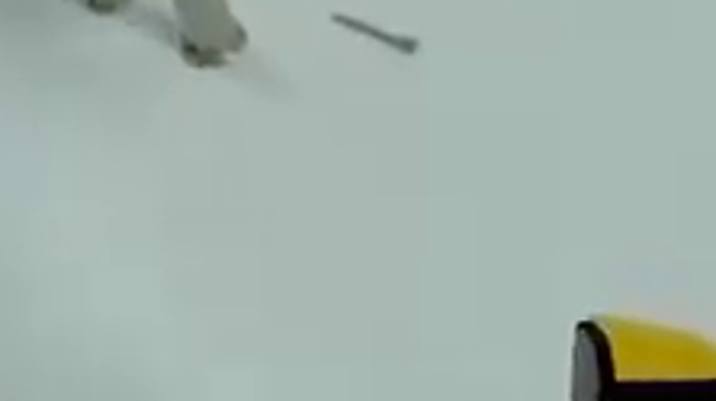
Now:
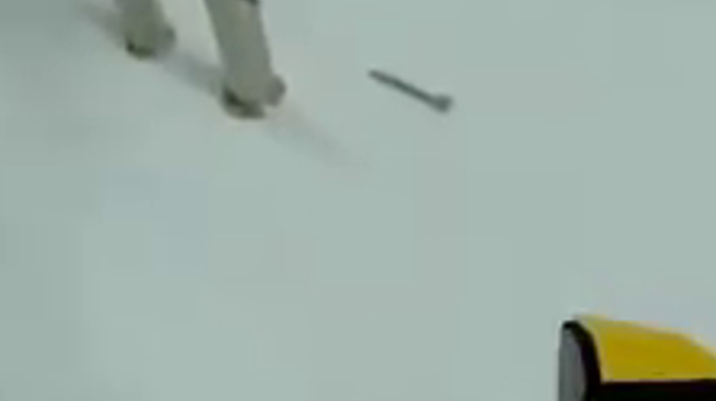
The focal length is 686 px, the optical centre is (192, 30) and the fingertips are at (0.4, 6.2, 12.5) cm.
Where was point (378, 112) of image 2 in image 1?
[346, 59]
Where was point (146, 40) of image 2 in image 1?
out of view
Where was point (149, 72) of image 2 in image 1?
[111, 26]
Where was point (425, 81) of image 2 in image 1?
[390, 23]
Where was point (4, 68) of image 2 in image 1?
out of view
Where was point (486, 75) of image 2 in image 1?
[460, 21]
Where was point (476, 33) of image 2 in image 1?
out of view
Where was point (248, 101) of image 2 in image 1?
[208, 49]
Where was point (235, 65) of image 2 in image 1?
[192, 13]
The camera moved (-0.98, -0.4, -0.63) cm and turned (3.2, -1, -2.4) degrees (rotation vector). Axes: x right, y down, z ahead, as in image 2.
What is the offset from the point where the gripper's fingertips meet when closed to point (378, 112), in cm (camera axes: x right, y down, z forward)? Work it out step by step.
In image 1: (346, 59)
Lens distortion: too large to triangulate
Depth: about 26.6 cm
Right of the camera: about 7.4 cm
Down from the camera: about 3.3 cm
From the fingertips = (right, down, depth) - fingertips = (7.4, 3.3, 26.6) - (0.4, 6.2, 12.5) = (7.0, -2.9, 14.1) cm
Between the fingers? no
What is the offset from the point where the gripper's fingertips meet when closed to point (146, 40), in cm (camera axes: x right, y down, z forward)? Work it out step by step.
In image 1: out of view, so can't triangulate
Depth: about 32.8 cm
Right of the camera = (x - centre x) * depth / focal length = (146 - 192) * 32.8 / 686 = -2.2 cm
Down from the camera = (y - centre y) * depth / focal length = (40 - 30) * 32.8 / 686 = 0.5 cm
From the fingertips = (right, down, depth) - fingertips = (-2.2, 0.5, 32.8) - (0.4, 6.2, 12.5) = (-2.6, -5.7, 20.3) cm
Between the fingers? no
